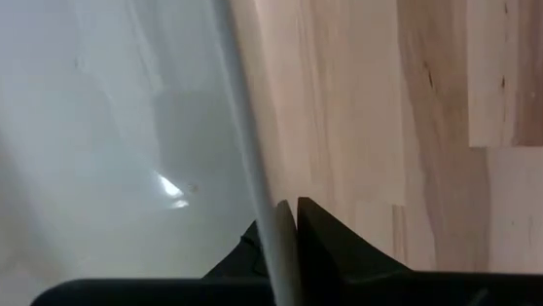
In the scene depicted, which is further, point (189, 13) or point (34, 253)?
point (34, 253)

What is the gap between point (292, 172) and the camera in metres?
0.33

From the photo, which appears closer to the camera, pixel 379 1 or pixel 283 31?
pixel 379 1

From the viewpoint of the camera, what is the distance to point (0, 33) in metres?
0.24

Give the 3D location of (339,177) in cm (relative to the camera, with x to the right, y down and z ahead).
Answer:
(6.2, 2.3, 29.2)

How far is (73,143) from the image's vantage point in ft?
0.82

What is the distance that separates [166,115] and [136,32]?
2.57 inches

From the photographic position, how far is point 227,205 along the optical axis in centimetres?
24.1

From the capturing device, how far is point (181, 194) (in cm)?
24.5

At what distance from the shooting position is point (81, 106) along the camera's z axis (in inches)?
9.69

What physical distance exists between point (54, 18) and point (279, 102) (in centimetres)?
20.1

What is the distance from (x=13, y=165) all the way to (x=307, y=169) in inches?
10.07

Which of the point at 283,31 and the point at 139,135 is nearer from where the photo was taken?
the point at 139,135

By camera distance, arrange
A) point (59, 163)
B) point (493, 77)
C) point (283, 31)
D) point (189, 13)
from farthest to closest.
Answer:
point (283, 31) > point (59, 163) > point (189, 13) > point (493, 77)

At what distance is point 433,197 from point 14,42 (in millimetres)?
345

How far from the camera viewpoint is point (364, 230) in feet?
0.93

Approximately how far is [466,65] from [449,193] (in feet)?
0.30

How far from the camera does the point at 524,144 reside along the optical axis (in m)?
0.20

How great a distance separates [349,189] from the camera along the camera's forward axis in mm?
287

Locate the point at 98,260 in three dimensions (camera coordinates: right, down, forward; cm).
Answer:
(-14.1, 8.8, 25.0)

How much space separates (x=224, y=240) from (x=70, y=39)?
195 millimetres

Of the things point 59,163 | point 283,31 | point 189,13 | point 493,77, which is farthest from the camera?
point 283,31

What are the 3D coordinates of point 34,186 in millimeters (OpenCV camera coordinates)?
(-196, 28, 252)
